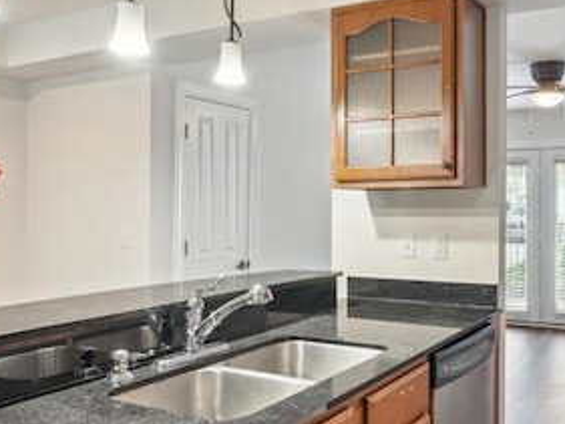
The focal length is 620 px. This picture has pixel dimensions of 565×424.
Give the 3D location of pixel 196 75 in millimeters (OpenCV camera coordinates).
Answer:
(-538, -904, 4203)

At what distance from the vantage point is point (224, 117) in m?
4.64

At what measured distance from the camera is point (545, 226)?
6.44 meters

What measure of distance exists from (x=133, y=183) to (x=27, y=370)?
2.48m

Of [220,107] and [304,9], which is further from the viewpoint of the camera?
[220,107]

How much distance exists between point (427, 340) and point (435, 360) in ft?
0.30

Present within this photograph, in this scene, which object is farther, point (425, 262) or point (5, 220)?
point (5, 220)

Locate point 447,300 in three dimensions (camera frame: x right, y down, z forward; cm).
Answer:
(76, 40, 272)

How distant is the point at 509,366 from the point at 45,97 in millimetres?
4103

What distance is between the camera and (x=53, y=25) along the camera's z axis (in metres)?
3.95

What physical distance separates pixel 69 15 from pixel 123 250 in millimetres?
1449

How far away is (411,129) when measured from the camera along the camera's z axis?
2.53m

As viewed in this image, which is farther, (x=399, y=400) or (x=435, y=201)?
(x=435, y=201)

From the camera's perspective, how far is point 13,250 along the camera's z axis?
15.0 ft

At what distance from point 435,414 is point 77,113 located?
323cm

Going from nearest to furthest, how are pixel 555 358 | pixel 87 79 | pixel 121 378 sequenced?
pixel 121 378, pixel 87 79, pixel 555 358

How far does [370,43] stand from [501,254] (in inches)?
43.2

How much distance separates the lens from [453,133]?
94.5 inches

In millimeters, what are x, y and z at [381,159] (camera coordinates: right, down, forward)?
(433, -226, 2616)

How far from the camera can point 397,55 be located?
2.56m

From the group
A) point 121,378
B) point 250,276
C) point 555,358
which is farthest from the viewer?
point 555,358

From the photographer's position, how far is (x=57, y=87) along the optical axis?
4.44 metres

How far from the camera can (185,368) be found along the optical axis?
1.90 meters
